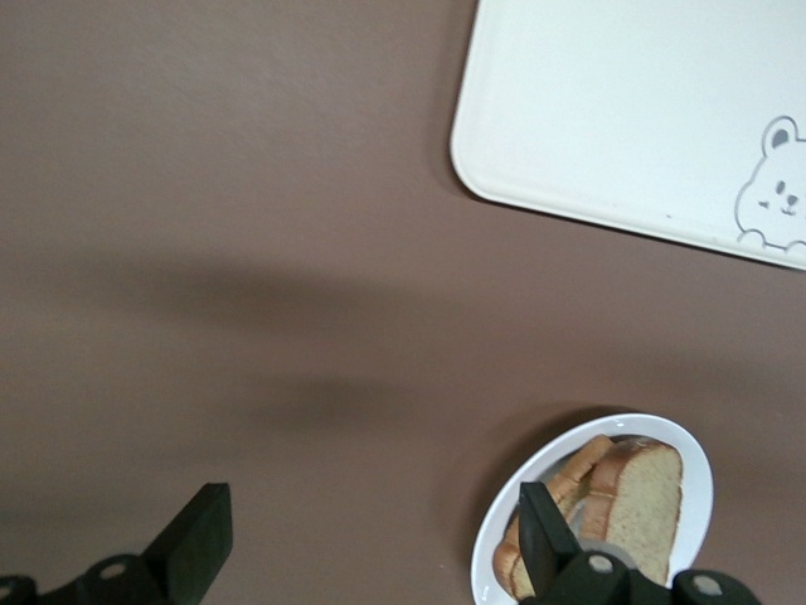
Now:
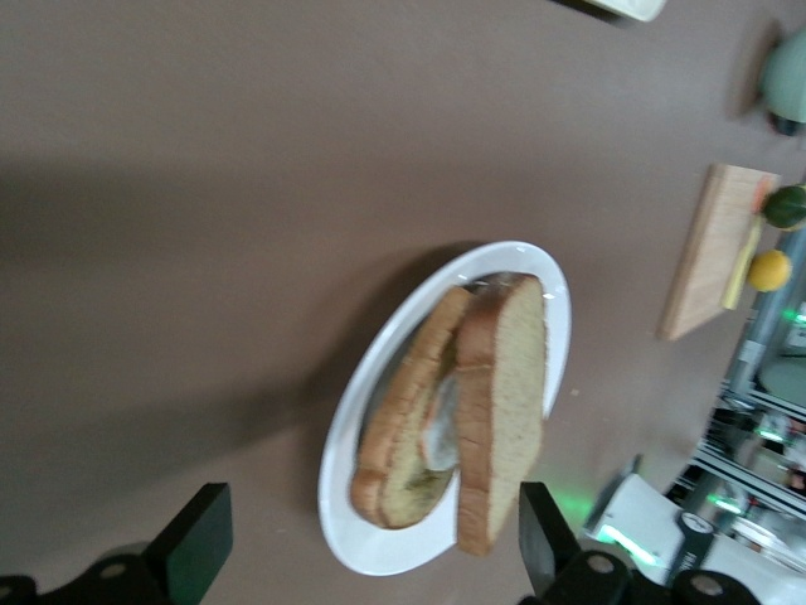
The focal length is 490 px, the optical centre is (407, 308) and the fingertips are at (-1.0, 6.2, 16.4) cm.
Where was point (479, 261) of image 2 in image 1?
[626, 423]
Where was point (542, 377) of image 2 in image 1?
[671, 534]
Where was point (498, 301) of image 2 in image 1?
[628, 453]
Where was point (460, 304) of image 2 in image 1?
[603, 448]
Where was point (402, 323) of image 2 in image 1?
[553, 449]
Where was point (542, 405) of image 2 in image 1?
[668, 559]
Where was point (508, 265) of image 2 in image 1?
[652, 433]
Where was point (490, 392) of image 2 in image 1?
[609, 515]
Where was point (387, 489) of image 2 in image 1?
[520, 563]
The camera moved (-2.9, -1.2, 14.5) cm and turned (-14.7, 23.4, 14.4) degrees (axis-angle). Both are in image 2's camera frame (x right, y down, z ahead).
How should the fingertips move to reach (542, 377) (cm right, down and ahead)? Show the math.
In image 1: (671, 534)
Lens distortion: small
With the camera's turn undone = (671, 534) rotated by (14.7, -23.4, -14.4) degrees = (466, 341)
Disparity in x = 466 − 542 = -76 px
Pixels from centre = 466 − 407 = 59 px
Depth = (focal length × move right − pixels from centre × move ahead) ÷ disparity = (490 × (-2.9) − 59 × 14.5) ÷ (-76) = (-1421 − 855.5) ÷ (-76) = -2276.5 ÷ (-76) = 30.0 cm
Right of the camera = (x − centre x) × depth ÷ focal length = (542 − 407) × 30.0 ÷ 490 = 8.3 cm
Down from the camera = (y − centre y) × depth ÷ focal length = (377 − 308) × 30.0 ÷ 490 = 4.2 cm
From the fingertips = (right, down, depth) − fingertips = (8.3, 4.2, 30.0) − (-1.0, 6.2, 16.4) = (9.3, -2.0, 13.6) cm
Is that point where the fingertips would close? no
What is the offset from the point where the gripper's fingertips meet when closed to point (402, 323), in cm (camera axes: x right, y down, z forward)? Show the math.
In image 1: (553, 449)
Lens distortion: too large to triangulate
Depth ≈ 23.4 cm
Right of the camera = (x − centre x) × depth ÷ focal length = (402 − 407) × 23.4 ÷ 490 = -0.2 cm
Down from the camera = (y − centre y) × depth ÷ focal length = (323 − 308) × 23.4 ÷ 490 = 0.7 cm
From the fingertips = (right, down, depth) − fingertips = (-0.2, 0.7, 23.4) − (-1.0, 6.2, 16.4) = (0.8, -5.5, 7.0) cm
Is that point where the fingertips would close? no
